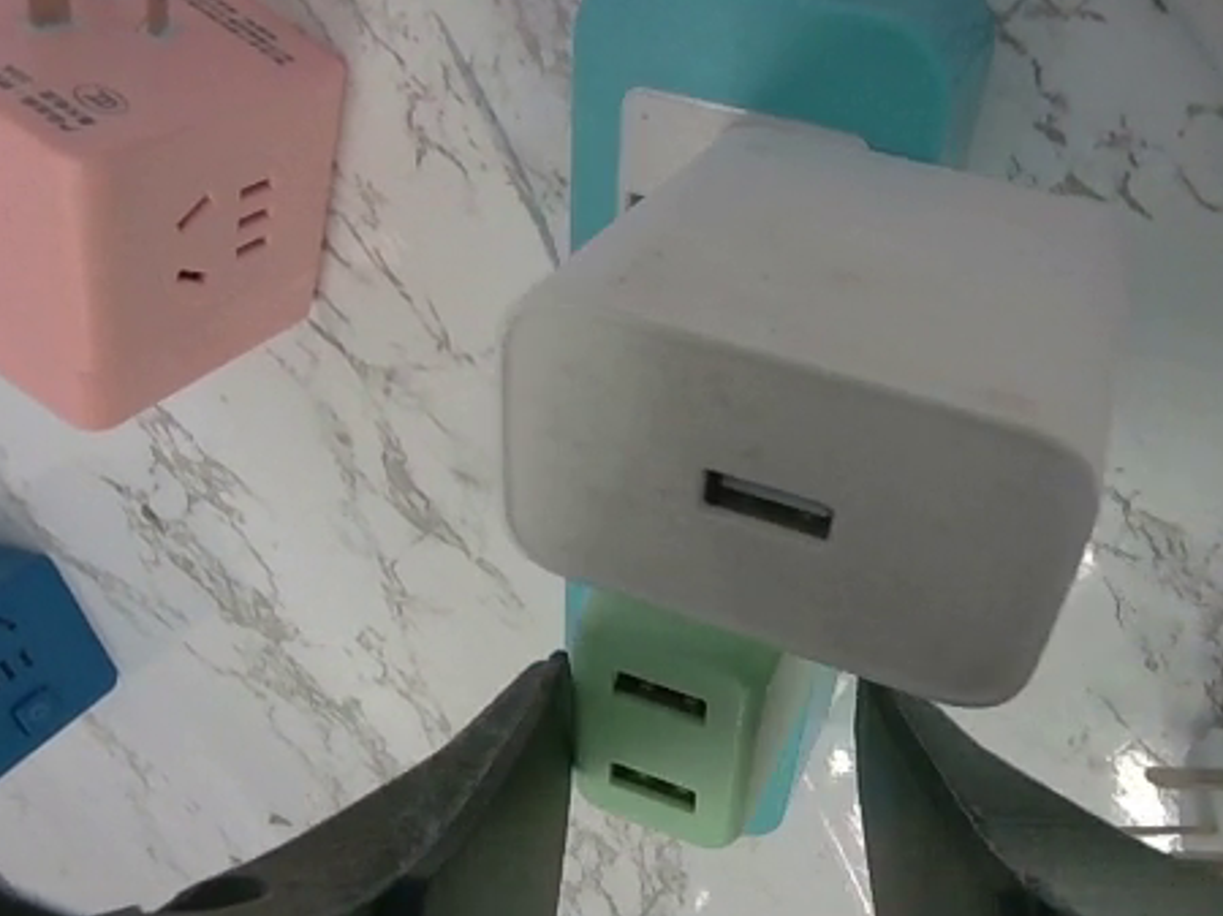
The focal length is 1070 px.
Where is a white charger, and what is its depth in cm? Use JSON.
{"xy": [808, 390], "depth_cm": 8.1}
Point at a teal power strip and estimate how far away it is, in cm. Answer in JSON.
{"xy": [876, 50], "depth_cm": 11.2}
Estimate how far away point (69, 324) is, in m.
0.17
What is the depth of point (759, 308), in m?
0.09
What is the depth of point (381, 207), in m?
0.21
